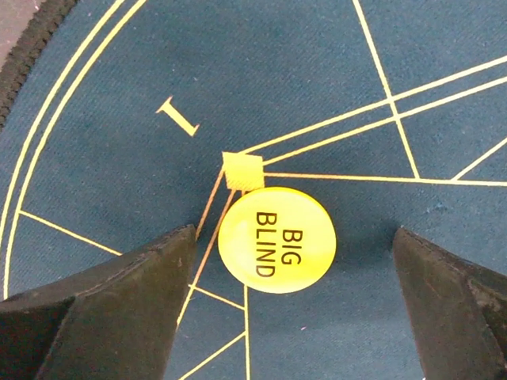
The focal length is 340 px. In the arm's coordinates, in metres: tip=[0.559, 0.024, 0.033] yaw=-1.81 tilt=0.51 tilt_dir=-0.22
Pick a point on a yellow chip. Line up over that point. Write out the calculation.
Yellow chip: at (277, 239)
Spot straight below the gripper: (292, 233)
Gap right in the image ~ -0.006 m
Gap up in the image ~ 0.001 m
Image right, in the arm's axes = (cos(yaw), sin(yaw)) = (cos(-1.81), sin(-1.81)) = (-0.237, -0.972)
Image up, in the arm's axes = (-sin(yaw), cos(yaw)) = (0.972, -0.237)
Move = gap right * image right + gap up * image up = -0.006 * (-0.237, -0.972) + 0.001 * (0.972, -0.237) = (0.002, 0.006) m
New position = tip + move = (0.559, 0.024) + (0.002, 0.006) = (0.561, 0.030) m
Length of the move = sqrt(0.002**2 + 0.006**2) = 0.006 m
Lined up already (within 0.02 m)? 0.006 < 0.02, so yes
